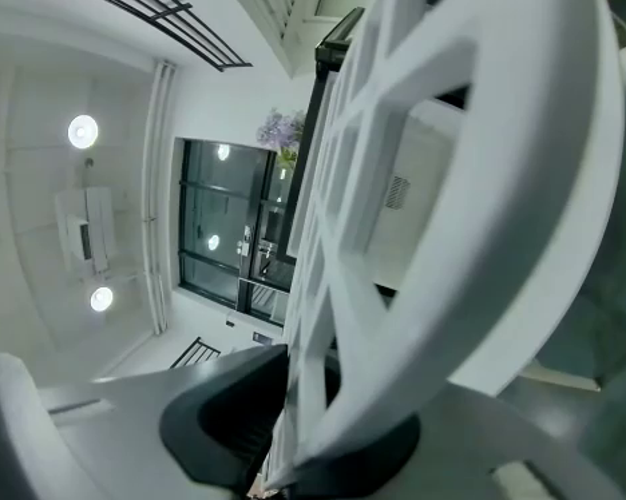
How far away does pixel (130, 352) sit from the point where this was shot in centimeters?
298 cm

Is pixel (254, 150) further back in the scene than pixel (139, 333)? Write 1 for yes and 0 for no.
0

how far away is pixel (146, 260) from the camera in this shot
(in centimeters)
309 cm

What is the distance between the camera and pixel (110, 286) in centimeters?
264 cm

